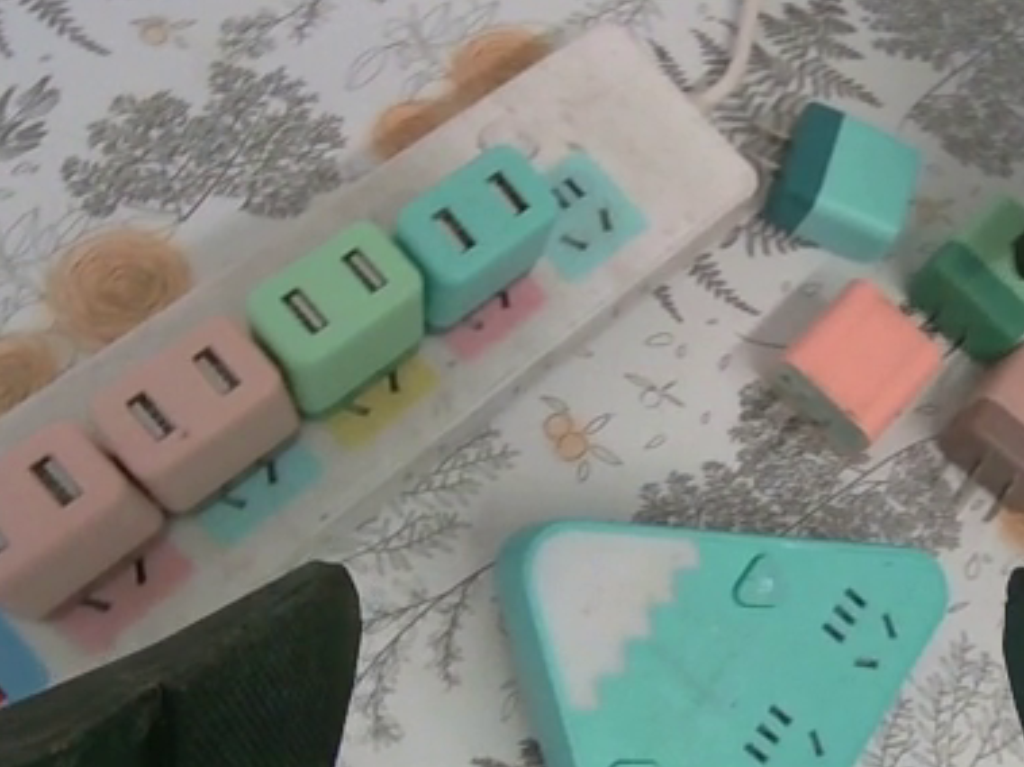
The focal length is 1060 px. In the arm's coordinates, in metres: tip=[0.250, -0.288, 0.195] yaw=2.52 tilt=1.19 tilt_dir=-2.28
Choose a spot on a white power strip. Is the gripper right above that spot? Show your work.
White power strip: pixel (641, 90)
Spot straight below the gripper: (565, 683)
Offset right in the picture: about 0.020 m
Offset up in the picture: about 0.192 m
Picture right, in the arm's axes = (cos(yaw), sin(yaw)) = (cos(2.52), sin(2.52)) = (-0.813, 0.582)
Picture up, in the arm's axes = (-sin(yaw), cos(yaw)) = (-0.582, -0.813)
Move = offset right * picture right + offset up * picture up = 0.020 * (-0.813, 0.582) + 0.192 * (-0.582, -0.813) = (-0.128, -0.144) m
Target = tip + move = (0.250, -0.288) + (-0.128, -0.144) = (0.122, -0.432) m
Length of the move = sqrt((-0.128)^2 + (-0.144)^2) = 0.193 m
Lined up (within 0.02 m)? 0.193 >= 0.02, so no
